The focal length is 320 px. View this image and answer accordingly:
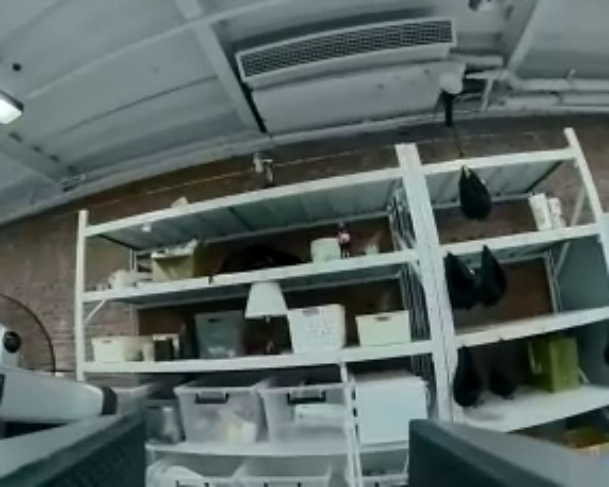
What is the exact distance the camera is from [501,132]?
87.63 inches

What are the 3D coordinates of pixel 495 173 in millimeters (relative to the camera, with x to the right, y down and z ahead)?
(1056, -392, 1652)

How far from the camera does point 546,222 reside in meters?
1.43

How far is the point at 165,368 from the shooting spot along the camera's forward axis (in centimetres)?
146.3

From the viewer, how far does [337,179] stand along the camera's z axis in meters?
1.59

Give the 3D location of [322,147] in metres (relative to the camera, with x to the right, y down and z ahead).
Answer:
(0.140, -0.712, 2.348)

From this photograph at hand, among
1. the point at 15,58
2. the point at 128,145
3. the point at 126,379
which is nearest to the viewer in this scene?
the point at 15,58

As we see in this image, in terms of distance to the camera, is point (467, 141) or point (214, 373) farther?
point (467, 141)

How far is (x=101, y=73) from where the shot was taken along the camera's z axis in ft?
5.69

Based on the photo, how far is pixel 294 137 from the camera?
2.24m

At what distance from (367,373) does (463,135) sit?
1831mm

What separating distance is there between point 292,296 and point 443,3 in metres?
2.09

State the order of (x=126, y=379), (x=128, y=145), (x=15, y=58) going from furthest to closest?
(x=128, y=145), (x=126, y=379), (x=15, y=58)

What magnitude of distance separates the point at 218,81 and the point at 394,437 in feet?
7.71

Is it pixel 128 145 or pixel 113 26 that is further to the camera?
pixel 128 145

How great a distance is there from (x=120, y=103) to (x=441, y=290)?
95.02 inches

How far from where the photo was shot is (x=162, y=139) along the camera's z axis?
256.0cm

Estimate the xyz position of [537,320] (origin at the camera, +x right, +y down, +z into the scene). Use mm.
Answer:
(1184, 371, 1429)

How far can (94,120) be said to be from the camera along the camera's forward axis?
212.7 centimetres

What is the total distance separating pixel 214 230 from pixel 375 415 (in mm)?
1431

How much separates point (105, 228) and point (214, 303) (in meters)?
0.86

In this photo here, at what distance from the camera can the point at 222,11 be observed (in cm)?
133.8
